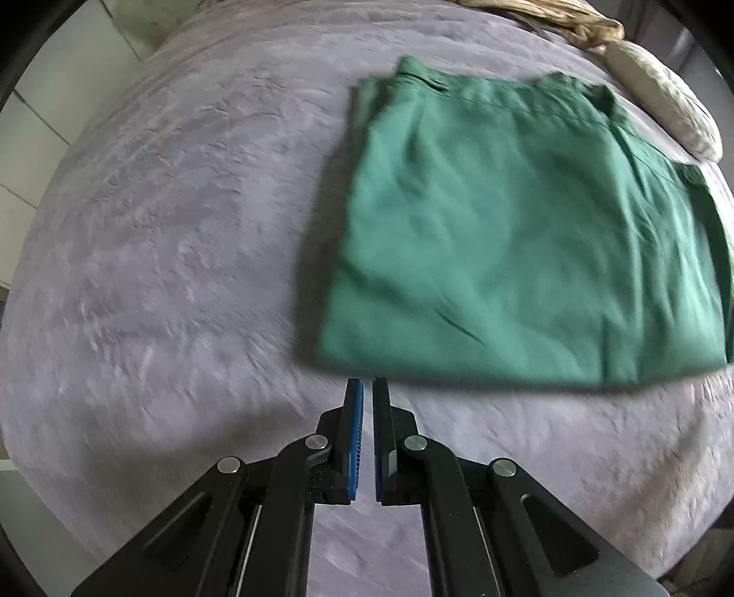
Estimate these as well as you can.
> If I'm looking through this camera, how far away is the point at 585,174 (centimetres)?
18.1 centimetres
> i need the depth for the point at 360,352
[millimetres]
159 millimetres
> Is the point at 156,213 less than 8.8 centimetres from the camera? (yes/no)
no
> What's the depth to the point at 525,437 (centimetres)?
14.6 centimetres
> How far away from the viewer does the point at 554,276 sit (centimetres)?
16.9 centimetres
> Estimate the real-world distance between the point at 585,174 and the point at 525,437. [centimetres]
23.3 centimetres
